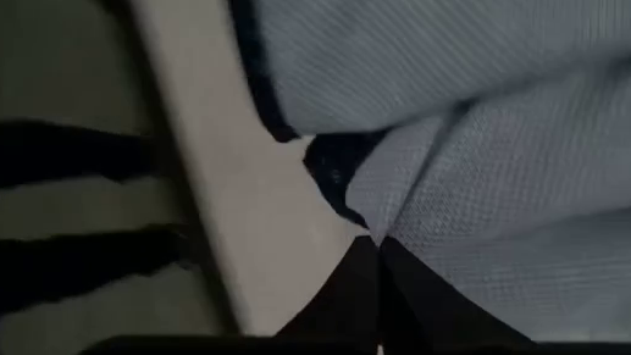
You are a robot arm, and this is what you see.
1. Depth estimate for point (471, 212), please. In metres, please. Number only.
0.106
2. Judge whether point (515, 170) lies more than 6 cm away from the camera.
yes
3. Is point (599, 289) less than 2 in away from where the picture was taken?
no
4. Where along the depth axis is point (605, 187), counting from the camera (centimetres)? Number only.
9.9
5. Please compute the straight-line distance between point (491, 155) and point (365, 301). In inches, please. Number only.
2.4
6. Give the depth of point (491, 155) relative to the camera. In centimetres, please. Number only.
10.5
